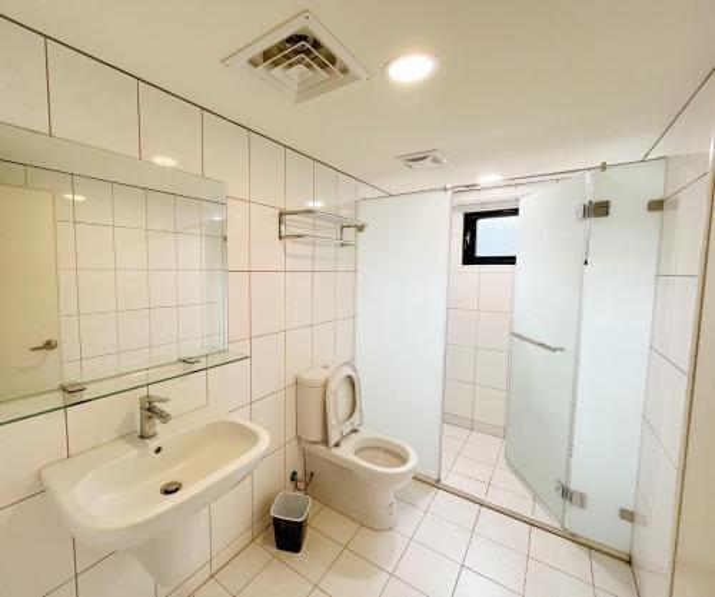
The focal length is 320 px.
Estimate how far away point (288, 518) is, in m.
1.541
